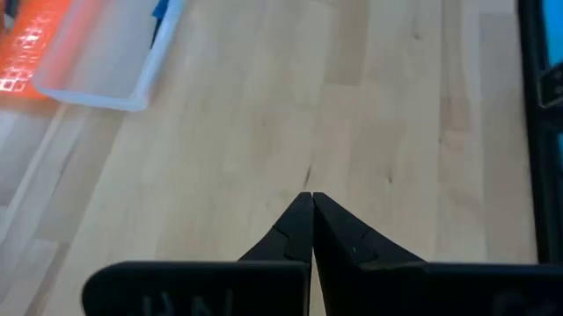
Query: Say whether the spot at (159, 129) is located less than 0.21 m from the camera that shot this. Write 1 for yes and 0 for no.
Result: 0
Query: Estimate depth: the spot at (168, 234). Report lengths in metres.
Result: Depth: 0.303 m.
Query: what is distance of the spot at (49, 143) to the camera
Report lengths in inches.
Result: Looks like 13.7 in.
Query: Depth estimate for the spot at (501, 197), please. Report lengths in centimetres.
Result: 29.2 cm.
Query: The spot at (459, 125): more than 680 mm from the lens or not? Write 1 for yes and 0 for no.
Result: 0
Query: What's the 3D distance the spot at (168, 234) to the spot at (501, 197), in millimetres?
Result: Just about 352 mm.
